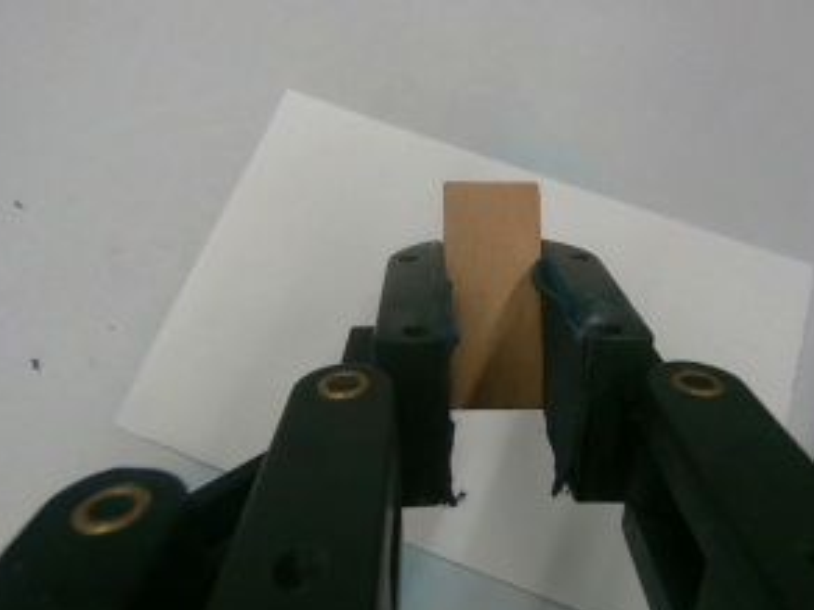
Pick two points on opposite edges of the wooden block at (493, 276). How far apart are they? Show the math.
True size ~ 3.9 cm
Endpoints: (493, 182), (493, 408)
Apparent size = 408 - 182 = 226 px
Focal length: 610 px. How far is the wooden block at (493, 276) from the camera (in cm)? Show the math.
Distance = focal length * true size / apparent size = 610 * 3.9 / 226 = 10.5 cm
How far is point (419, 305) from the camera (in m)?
0.090
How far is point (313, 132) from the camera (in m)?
0.164
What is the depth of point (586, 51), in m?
0.171
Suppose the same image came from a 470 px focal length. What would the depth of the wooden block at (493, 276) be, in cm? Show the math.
Distance = focal length * true size / apparent size = 470 * 3.9 / 226 = 8.1 cm
